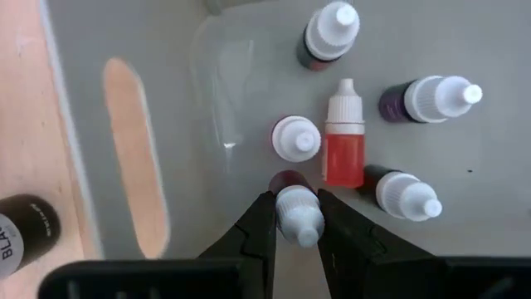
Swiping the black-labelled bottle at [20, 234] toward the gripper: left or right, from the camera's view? right
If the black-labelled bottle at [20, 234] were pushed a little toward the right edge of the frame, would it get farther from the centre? no
